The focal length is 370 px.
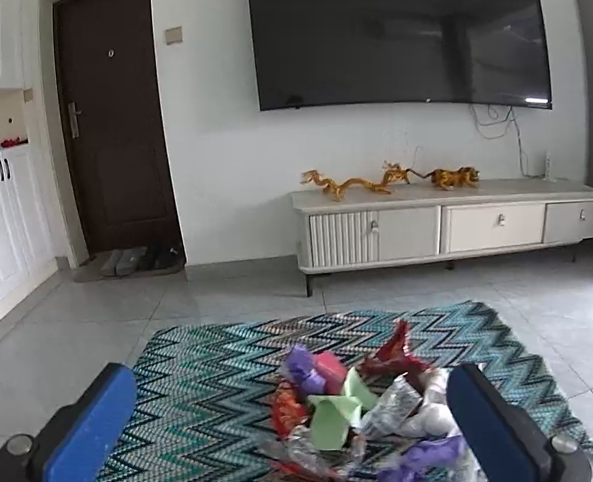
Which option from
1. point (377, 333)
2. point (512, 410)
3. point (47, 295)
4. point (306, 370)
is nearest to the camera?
point (512, 410)

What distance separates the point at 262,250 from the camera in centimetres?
188.4

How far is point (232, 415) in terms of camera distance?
0.41m

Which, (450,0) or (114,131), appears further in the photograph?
(114,131)

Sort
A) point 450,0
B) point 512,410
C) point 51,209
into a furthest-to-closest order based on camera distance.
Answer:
1. point 51,209
2. point 450,0
3. point 512,410

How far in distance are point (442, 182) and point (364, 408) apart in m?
1.47

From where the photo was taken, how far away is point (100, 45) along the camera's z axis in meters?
2.04

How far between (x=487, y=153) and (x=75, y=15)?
110.94 inches

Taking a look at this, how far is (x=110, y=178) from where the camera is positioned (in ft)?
7.62

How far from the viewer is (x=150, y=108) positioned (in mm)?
2173

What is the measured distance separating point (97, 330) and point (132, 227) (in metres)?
1.07

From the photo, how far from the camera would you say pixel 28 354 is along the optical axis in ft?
4.32

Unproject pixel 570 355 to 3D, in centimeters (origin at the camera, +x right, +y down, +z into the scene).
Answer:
(98.0, 39.5, 101.3)

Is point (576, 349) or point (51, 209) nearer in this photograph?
point (576, 349)

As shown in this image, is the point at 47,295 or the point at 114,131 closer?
the point at 47,295

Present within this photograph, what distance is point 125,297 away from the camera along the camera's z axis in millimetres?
1807

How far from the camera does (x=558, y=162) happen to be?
1.77 m

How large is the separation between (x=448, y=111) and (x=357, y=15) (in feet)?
2.13

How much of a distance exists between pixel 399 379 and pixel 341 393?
0.07 m

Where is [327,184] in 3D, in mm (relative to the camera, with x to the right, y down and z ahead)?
(138, -254, 1647)

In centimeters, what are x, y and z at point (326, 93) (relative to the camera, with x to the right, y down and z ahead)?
(13.7, -66.5, 158.7)

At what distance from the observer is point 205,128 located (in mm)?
1679

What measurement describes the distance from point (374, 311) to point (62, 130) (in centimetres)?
258.1
